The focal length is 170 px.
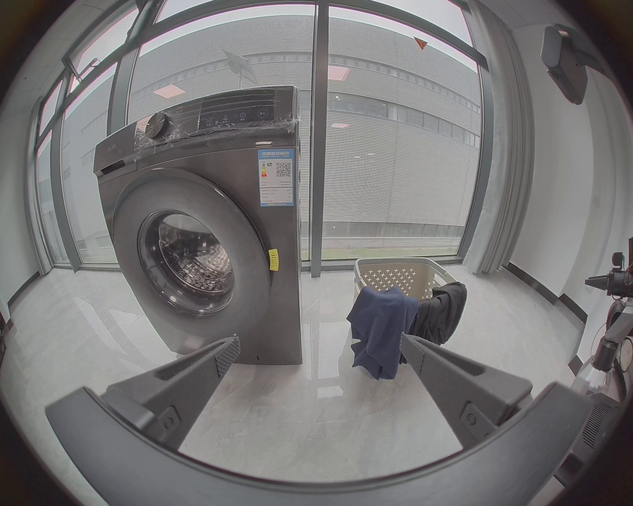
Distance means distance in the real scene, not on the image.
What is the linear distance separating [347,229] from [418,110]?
103.4cm

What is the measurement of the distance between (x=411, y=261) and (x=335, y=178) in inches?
27.52

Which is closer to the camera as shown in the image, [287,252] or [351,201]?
[287,252]

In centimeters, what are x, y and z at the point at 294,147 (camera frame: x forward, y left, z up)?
(28.5, 3.9, 19.5)

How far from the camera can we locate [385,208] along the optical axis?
1.177 metres

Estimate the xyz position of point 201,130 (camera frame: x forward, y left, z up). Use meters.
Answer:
(0.241, 0.214, 0.230)

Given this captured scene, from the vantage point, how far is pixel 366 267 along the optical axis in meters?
0.679

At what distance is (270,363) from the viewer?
1.870ft

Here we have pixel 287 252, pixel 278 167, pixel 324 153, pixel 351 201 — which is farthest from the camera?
pixel 351 201

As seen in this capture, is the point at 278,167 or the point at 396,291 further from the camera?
the point at 396,291

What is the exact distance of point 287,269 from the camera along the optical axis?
0.394 meters

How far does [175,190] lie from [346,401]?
0.768m

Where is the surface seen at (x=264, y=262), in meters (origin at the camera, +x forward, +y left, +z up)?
(0.338, 0.104, -0.018)

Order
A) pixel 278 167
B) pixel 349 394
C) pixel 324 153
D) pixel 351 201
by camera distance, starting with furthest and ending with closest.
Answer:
pixel 351 201, pixel 324 153, pixel 349 394, pixel 278 167

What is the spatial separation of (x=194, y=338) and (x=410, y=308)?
723mm

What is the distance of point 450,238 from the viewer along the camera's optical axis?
1.364 meters

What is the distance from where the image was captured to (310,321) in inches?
32.37

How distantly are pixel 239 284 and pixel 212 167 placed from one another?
258mm

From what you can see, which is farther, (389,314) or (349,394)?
(349,394)

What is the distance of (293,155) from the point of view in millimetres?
290

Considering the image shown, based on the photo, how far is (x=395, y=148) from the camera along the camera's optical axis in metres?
0.996

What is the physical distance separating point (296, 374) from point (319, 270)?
0.688 meters

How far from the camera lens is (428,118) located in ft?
2.958
